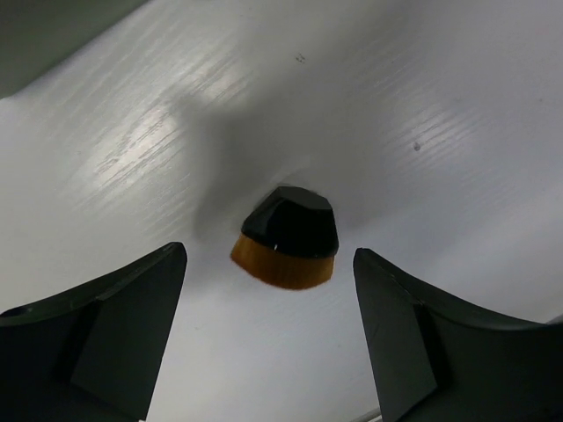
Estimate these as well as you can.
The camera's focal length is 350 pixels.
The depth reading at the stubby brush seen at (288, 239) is 13.9 centimeters.
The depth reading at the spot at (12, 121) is 13.9 centimeters.
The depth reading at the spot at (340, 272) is 17.5 centimeters.
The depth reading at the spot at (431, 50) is 13.4 centimeters.
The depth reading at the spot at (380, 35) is 13.1 centimeters.
